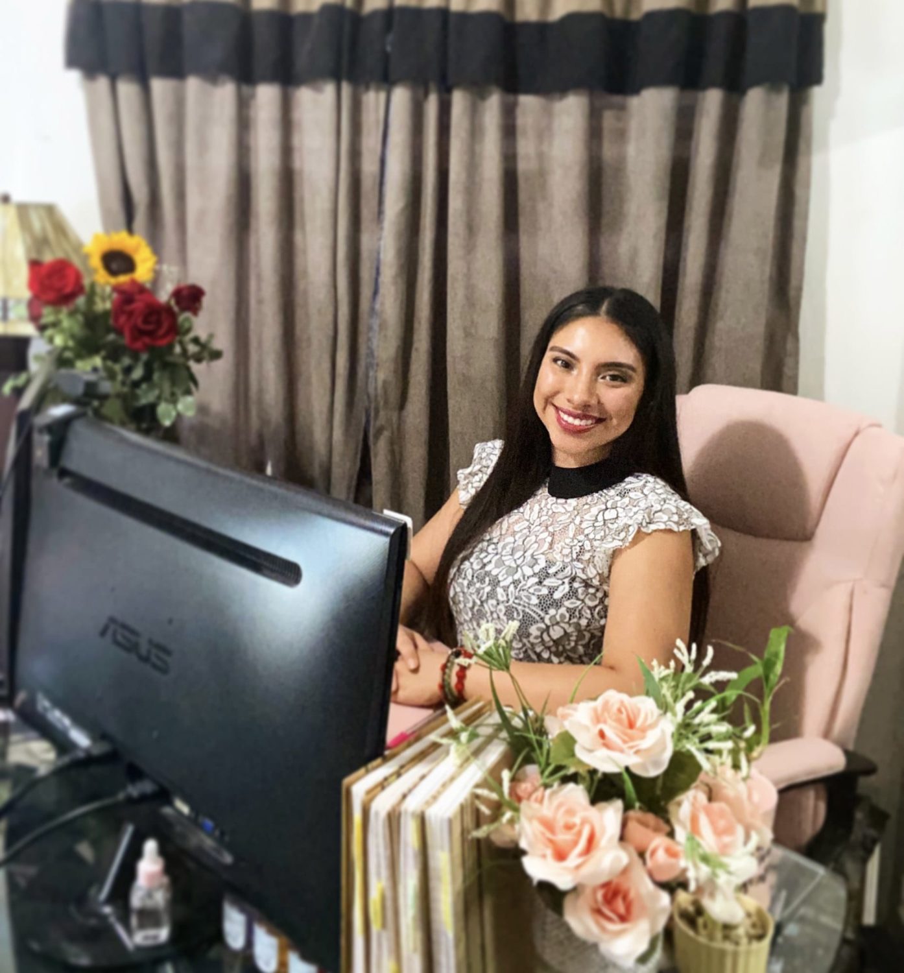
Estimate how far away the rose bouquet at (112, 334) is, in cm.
121.4
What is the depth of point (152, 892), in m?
0.920
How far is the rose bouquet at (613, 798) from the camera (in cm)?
64.3
